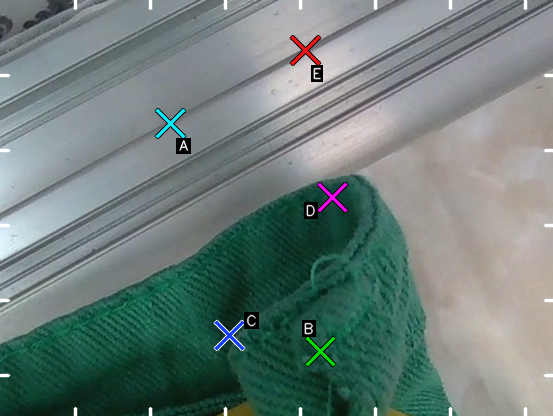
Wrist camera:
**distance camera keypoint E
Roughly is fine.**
About 11 centimetres

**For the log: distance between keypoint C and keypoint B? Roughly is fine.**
About 4 centimetres

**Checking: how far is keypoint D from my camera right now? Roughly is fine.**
About 10 centimetres

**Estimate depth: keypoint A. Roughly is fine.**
About 11 centimetres

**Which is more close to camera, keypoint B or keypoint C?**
Keypoint B

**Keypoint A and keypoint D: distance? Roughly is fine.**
About 4 centimetres

